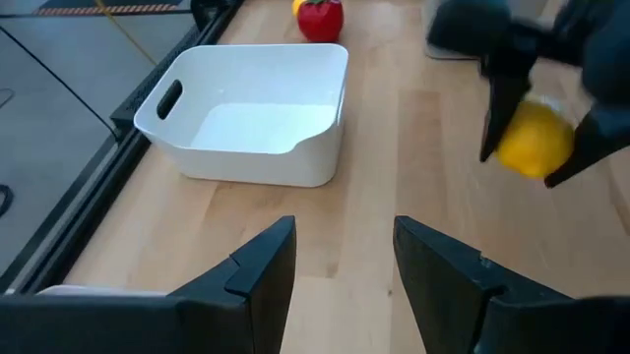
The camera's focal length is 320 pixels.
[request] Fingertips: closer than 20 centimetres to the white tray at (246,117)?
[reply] nope
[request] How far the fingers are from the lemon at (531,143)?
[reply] 165 millimetres
